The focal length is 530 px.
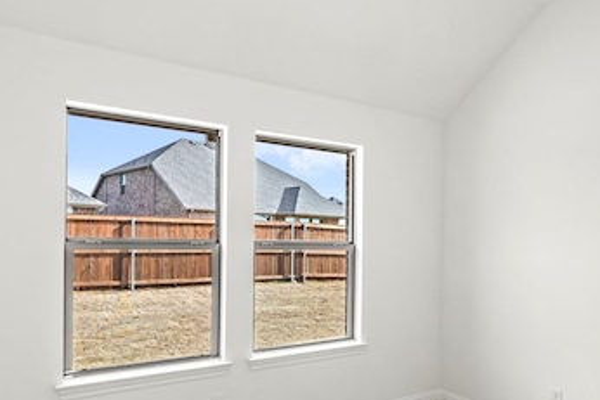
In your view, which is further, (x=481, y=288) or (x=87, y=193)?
(x=481, y=288)

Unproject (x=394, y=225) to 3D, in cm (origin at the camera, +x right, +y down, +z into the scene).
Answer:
(69, 19, 382)

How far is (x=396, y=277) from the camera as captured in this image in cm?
382

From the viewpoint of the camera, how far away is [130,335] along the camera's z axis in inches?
116

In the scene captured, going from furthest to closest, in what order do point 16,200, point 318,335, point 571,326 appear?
1. point 318,335
2. point 571,326
3. point 16,200

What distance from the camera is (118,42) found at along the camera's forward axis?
2.82 meters

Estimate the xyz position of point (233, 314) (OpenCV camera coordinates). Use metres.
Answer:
(-0.38, 0.68, 3.14)

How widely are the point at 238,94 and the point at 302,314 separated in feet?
4.87

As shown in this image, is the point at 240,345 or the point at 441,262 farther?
the point at 441,262

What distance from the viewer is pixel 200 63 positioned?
120 inches

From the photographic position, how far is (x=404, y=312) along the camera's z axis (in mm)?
3844

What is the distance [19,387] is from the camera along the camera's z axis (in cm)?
255

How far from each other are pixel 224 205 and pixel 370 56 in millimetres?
1301

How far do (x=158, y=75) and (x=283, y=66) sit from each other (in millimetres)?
723

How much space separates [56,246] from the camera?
2.67 metres

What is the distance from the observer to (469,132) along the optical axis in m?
3.84

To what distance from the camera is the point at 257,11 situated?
2.90 metres

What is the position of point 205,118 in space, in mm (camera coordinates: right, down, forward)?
(-522, -453, 3098)

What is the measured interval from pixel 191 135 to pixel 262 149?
18.3 inches

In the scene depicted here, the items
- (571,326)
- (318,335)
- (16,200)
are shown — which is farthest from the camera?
(318,335)

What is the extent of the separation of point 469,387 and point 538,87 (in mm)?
2146

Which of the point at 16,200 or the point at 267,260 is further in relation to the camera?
the point at 267,260

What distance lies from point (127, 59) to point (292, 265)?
5.17 feet
